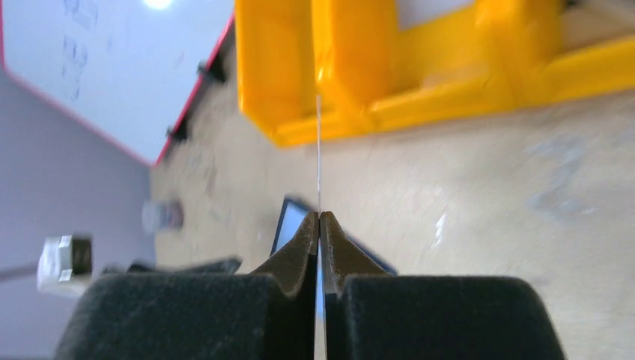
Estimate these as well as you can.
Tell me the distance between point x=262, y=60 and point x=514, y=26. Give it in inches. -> 9.6 inches
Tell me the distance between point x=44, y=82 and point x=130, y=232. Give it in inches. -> 13.3 inches
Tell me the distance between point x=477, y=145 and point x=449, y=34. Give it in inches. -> 3.6 inches
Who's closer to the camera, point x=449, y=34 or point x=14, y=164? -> point x=449, y=34
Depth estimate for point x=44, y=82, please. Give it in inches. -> 22.3 inches
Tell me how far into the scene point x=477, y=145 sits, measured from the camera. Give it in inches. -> 9.8 inches
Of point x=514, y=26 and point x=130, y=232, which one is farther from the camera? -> point x=130, y=232
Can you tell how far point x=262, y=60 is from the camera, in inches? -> 13.4 inches
